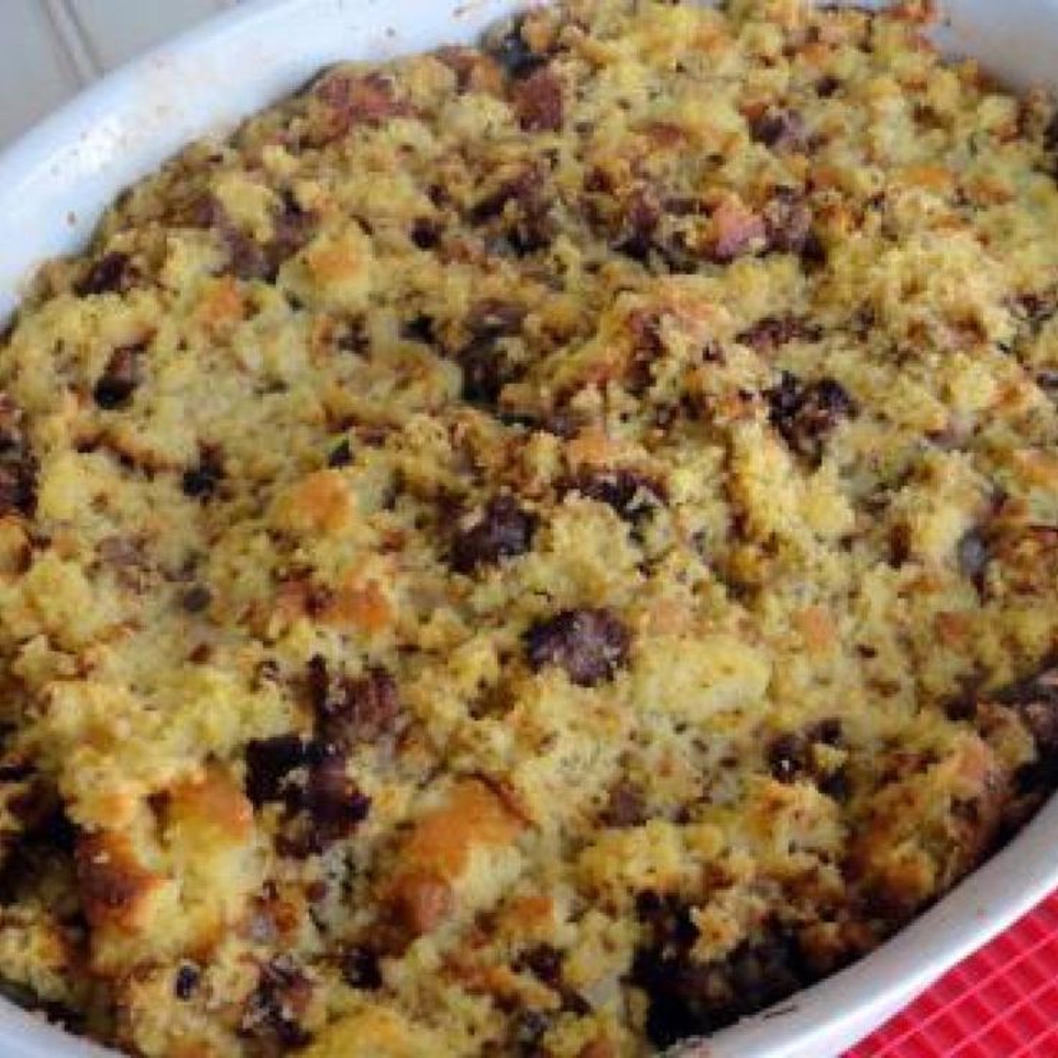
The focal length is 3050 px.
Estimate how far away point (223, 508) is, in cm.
76.4
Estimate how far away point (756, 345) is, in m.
0.783
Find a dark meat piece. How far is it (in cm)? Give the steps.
Position in the image: (716, 985)
Edges: (650, 1001), (805, 962)
Size in the image = √((805 - 650)² + (1001 - 962)²) = 160 px
Physical size ≈ 3.5 cm
Depth = focal length · physical size / size in the image = 3050 · 3.5 / 160 = 66.7 cm
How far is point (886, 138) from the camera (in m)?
0.858
